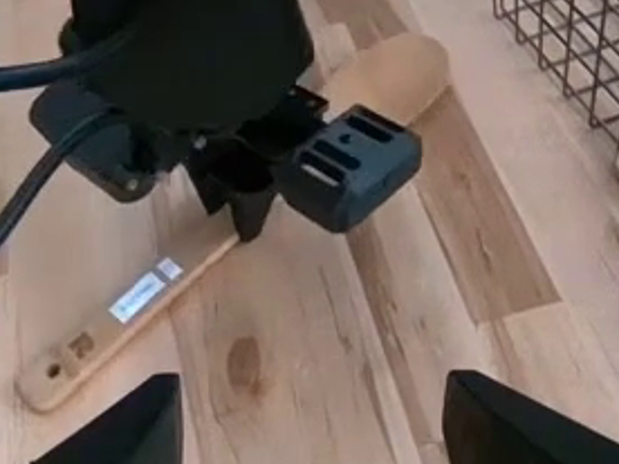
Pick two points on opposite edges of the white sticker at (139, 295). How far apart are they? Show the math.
Real size ≈ 3.0 cm
Edge pixels: (117, 318), (158, 277)
Apparent size = sqrt((158 - 117)^2 + (318 - 277)^2) = 58 px
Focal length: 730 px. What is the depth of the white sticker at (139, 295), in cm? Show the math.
Depth = focal length * real size / apparent size = 730 * 3.0 / 58 = 37.8 cm
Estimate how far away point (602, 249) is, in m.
0.353
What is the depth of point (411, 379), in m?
0.331
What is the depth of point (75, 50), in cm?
21.9
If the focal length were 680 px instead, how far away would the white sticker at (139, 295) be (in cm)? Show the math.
Depth = focal length * real size / apparent size = 680 * 3.0 / 58 = 35.2 cm
